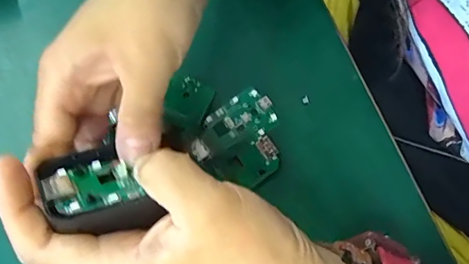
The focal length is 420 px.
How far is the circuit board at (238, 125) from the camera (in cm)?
27.1
